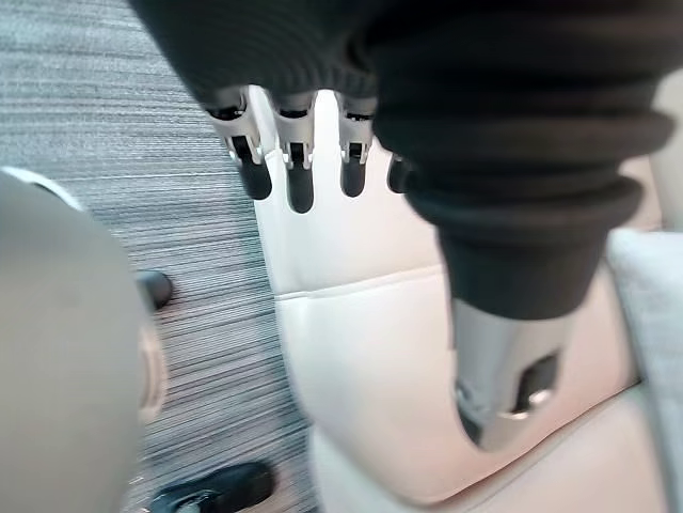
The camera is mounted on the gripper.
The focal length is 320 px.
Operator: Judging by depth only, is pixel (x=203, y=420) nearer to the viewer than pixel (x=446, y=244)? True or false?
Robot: False.
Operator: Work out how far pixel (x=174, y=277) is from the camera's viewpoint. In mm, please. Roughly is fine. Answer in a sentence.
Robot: Pixel (x=174, y=277) appears at a camera distance of 550 millimetres.
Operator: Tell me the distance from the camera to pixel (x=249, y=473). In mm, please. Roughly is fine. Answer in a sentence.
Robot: Pixel (x=249, y=473) has a depth from the camera of 558 millimetres.
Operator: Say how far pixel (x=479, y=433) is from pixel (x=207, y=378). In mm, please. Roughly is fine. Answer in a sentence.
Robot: The actual distance between pixel (x=479, y=433) and pixel (x=207, y=378) is close to 566 millimetres.
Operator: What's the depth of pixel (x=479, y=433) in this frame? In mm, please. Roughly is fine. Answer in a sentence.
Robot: Pixel (x=479, y=433) appears at a camera distance of 87 millimetres.
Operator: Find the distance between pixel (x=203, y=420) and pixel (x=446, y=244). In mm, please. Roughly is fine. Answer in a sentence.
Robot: Going straight from pixel (x=203, y=420) to pixel (x=446, y=244) covers 609 millimetres.
